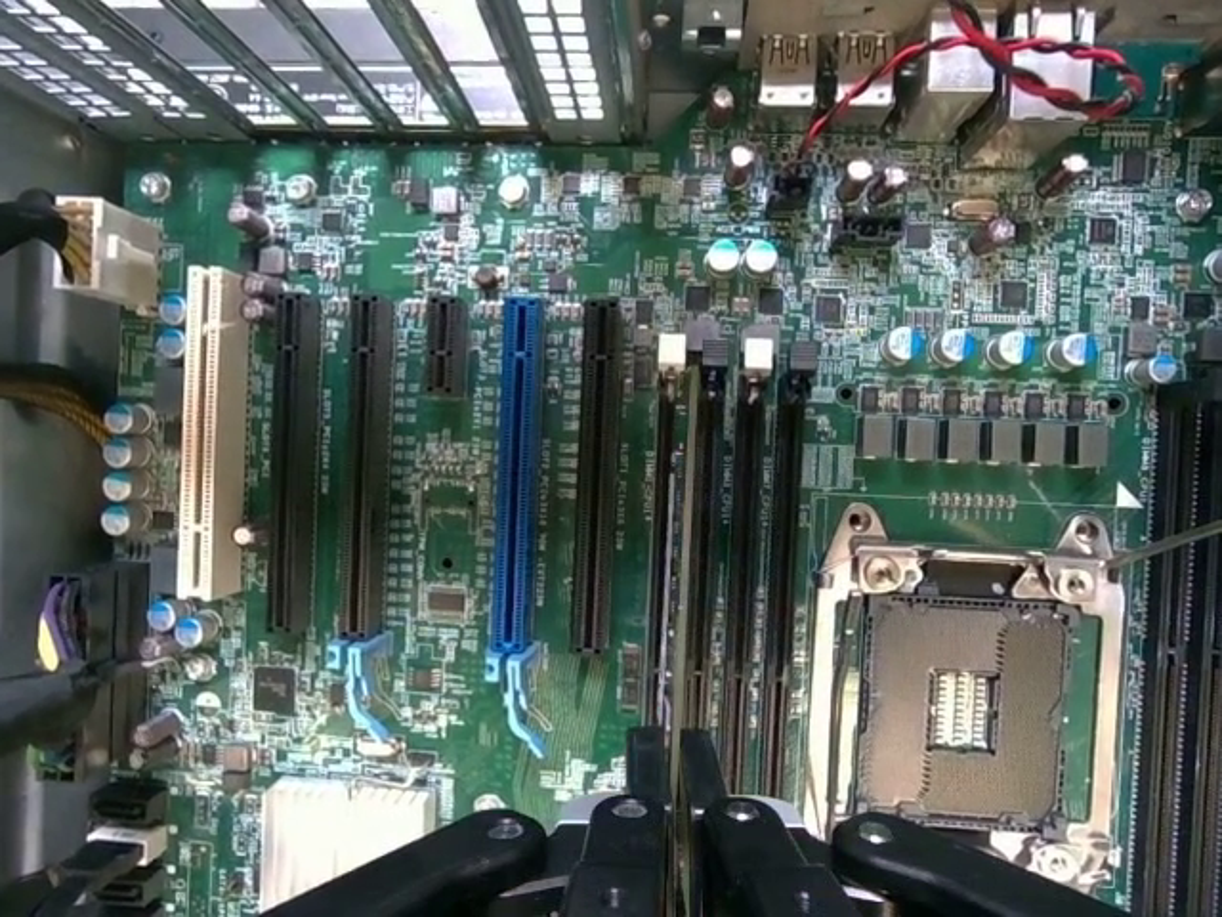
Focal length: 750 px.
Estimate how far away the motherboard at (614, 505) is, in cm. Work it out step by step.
Physical size ~ 27.3 cm
Edges: (107, 512), (1157, 499)
Size in pixels = sqrt((1157 - 107)**2 + (512 - 499)**2) = 1050 px
Depth = focal length * physical size / size in pixels = 750 * 27.3 / 1050 = 19.5 cm
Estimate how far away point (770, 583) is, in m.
0.194
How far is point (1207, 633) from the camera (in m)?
0.181
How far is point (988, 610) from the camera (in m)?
0.190
